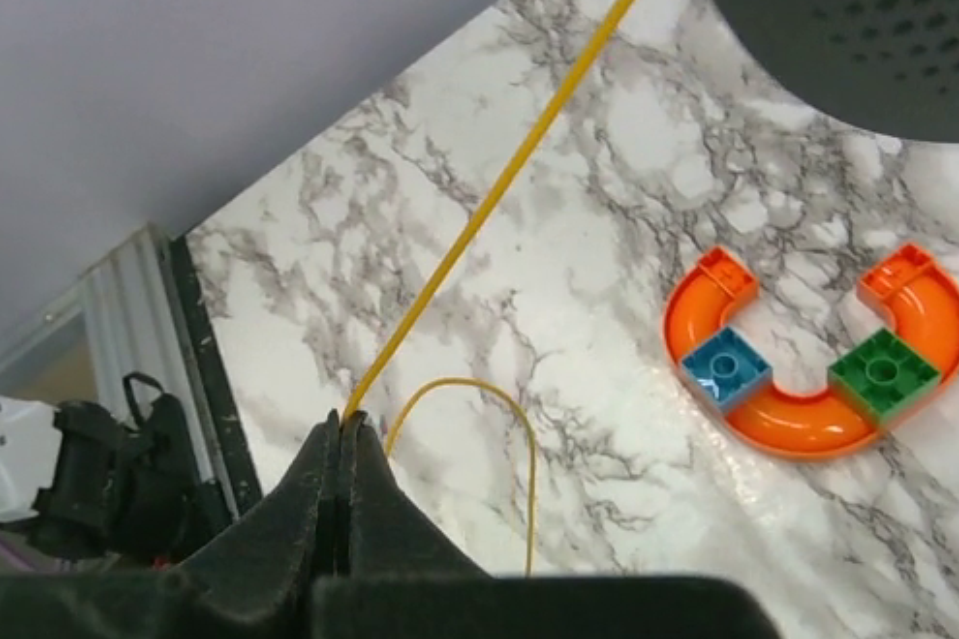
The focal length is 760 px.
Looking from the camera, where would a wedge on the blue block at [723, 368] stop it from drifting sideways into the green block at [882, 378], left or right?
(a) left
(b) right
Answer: (b) right
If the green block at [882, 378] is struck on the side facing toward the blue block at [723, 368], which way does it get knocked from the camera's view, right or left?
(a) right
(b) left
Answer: (a) right
